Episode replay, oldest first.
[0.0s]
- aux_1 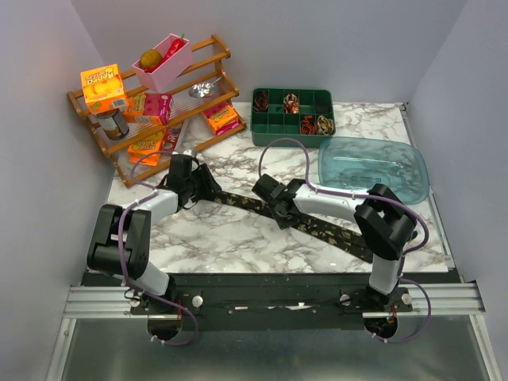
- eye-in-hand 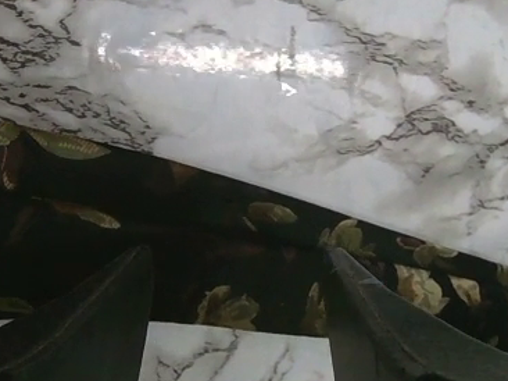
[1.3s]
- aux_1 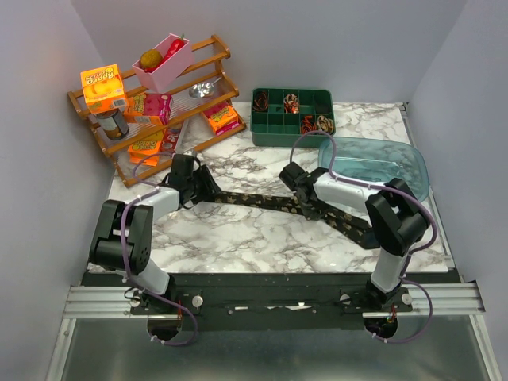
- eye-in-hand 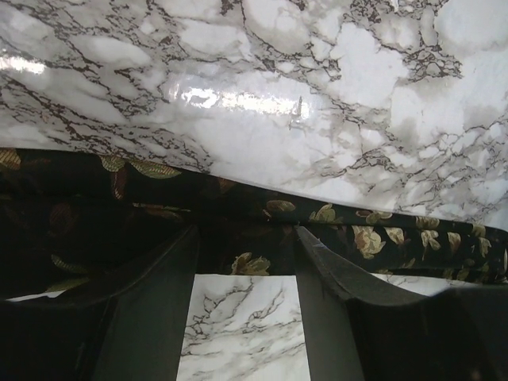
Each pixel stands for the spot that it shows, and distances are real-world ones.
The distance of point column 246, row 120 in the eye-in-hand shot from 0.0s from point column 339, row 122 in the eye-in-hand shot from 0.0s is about 39 mm.
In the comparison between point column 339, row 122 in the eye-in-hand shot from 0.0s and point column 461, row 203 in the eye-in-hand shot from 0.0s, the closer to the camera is point column 339, row 122 in the eye-in-hand shot from 0.0s.
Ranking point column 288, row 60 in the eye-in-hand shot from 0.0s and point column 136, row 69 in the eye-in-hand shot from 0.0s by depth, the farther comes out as point column 288, row 60 in the eye-in-hand shot from 0.0s.
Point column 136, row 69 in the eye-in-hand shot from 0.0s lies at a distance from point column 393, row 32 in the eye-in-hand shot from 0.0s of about 100 mm.
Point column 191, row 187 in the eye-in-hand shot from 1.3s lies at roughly 147 mm from the camera.
